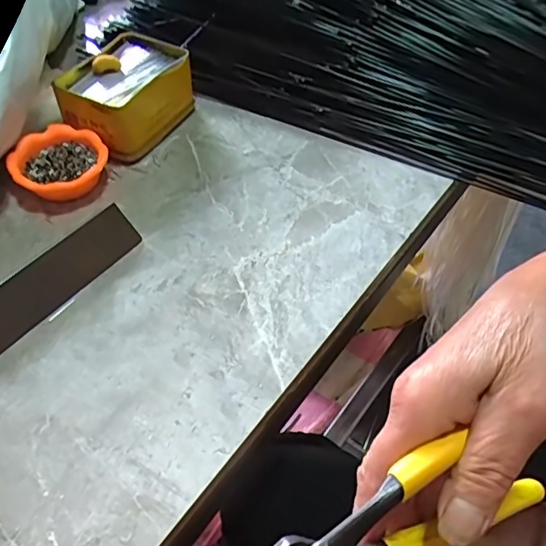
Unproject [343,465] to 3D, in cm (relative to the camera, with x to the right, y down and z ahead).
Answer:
(6.3, 17.3, 47.0)

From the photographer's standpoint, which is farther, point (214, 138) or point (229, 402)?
point (214, 138)

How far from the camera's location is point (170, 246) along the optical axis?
0.41m

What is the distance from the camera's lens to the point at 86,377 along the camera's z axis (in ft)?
1.12

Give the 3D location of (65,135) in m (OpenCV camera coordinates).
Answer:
(-0.185, -0.123, 0.468)

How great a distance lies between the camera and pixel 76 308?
1.225 ft

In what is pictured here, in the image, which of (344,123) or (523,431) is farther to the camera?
(344,123)

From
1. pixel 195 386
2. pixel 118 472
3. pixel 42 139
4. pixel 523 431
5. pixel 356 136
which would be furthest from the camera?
pixel 356 136

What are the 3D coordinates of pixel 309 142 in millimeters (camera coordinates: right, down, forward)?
(36, -126, 508)

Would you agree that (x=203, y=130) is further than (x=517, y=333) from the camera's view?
Yes

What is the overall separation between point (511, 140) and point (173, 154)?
0.32 metres

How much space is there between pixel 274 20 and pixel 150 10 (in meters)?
0.14

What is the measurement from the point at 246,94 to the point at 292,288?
0.821ft

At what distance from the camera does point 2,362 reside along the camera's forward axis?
0.34 meters

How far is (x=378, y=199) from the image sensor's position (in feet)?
1.51

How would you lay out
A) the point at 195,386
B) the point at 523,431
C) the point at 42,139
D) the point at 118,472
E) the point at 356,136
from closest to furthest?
1. the point at 523,431
2. the point at 118,472
3. the point at 195,386
4. the point at 42,139
5. the point at 356,136

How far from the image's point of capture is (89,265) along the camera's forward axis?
39.1cm

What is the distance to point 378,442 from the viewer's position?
9.05 inches

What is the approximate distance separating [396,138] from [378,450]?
0.35 meters

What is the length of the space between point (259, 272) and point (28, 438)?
190mm

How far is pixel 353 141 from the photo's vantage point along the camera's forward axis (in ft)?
1.67

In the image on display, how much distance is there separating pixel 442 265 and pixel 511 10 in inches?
20.00

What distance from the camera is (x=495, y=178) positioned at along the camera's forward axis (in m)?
0.47
